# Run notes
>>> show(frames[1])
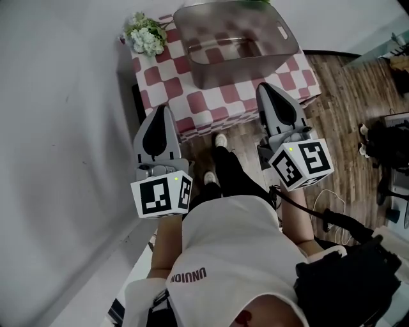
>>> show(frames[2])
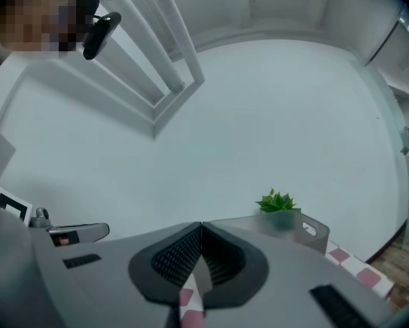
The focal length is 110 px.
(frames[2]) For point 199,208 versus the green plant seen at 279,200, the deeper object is point 199,208.
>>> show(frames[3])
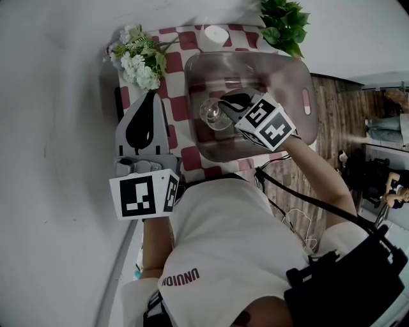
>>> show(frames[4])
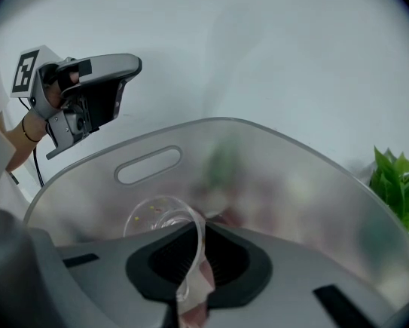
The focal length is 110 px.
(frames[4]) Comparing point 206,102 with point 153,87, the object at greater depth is point 206,102.
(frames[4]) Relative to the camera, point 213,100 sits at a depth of 0.52 metres.
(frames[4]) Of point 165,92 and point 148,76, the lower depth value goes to point 148,76.
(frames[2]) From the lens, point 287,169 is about 0.59 metres away.
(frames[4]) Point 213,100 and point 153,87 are 0.28 metres apart.
